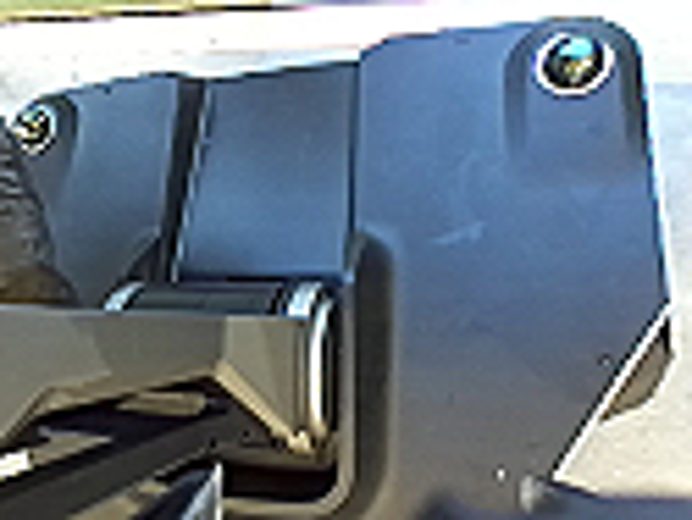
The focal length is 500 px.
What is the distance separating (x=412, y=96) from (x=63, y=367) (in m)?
0.381

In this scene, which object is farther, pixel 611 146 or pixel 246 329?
pixel 611 146

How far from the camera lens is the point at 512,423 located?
377 millimetres

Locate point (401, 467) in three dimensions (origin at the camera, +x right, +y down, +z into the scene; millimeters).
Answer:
(41, 156, 380)

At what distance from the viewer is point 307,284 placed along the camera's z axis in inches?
14.61

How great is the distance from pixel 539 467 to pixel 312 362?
0.593 ft

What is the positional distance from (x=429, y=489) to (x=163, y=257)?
1.066 ft

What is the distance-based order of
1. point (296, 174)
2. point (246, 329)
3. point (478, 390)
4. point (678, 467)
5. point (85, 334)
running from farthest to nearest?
point (678, 467) > point (296, 174) > point (478, 390) > point (246, 329) > point (85, 334)

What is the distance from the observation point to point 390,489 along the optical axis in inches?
14.87

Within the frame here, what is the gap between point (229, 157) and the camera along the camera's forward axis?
1.766 feet

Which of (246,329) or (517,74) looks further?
(517,74)

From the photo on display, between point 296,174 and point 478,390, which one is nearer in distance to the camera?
point 478,390

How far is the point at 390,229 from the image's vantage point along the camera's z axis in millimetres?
426

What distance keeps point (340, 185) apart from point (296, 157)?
6.4 cm

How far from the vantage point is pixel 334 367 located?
378 millimetres

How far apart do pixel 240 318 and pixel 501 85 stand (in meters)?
0.307

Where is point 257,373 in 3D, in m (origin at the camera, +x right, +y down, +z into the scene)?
(-0.053, 0.068, 0.295)

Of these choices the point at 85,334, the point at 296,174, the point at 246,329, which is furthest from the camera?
the point at 296,174

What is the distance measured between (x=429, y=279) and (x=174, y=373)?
0.238 m

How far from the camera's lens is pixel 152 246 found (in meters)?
0.494

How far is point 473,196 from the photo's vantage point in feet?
1.381

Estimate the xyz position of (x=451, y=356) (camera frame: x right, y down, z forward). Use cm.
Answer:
(8.0, 7.4, 39.2)

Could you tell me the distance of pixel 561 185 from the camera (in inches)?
16.08
